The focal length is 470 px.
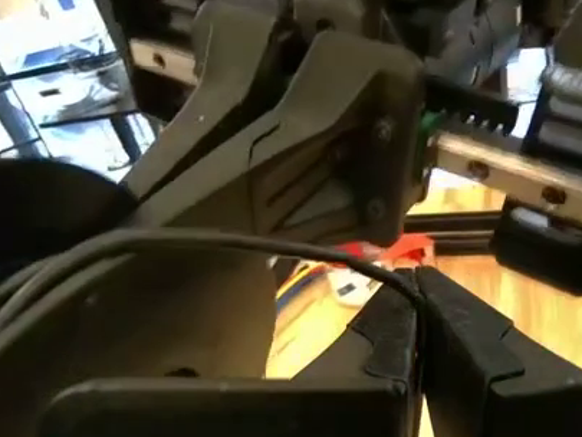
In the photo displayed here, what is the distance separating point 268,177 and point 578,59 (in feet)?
1.458

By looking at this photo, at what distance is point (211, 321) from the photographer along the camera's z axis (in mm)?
103

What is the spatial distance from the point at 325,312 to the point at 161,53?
416 mm

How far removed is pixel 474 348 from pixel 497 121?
80 millimetres

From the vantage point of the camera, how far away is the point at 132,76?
19.1cm

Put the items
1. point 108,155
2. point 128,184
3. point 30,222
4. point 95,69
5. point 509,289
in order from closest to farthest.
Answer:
point 30,222
point 128,184
point 509,289
point 95,69
point 108,155

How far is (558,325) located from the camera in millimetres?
419

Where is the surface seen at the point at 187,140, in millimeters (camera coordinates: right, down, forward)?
(-23, -18, 112)

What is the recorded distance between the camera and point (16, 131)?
13.350 ft

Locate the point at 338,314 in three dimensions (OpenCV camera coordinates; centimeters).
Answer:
(5.6, 11.1, 53.7)

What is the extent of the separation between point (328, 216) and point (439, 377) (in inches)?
2.39

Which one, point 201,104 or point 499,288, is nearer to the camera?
point 201,104

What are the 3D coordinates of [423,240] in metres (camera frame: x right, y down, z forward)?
(0.150, 0.025, 0.512)

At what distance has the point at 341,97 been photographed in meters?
0.111

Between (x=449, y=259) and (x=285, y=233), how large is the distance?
47.9 centimetres

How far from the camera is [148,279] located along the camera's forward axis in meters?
0.089

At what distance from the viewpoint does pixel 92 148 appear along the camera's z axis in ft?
12.820

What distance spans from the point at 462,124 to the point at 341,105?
0.039 meters

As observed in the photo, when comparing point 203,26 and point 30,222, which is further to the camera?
point 203,26

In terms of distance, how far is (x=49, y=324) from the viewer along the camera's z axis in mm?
74

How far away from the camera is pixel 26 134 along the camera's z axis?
409.0 centimetres

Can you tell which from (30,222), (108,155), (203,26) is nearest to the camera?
(30,222)

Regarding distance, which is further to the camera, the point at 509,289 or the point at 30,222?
the point at 509,289
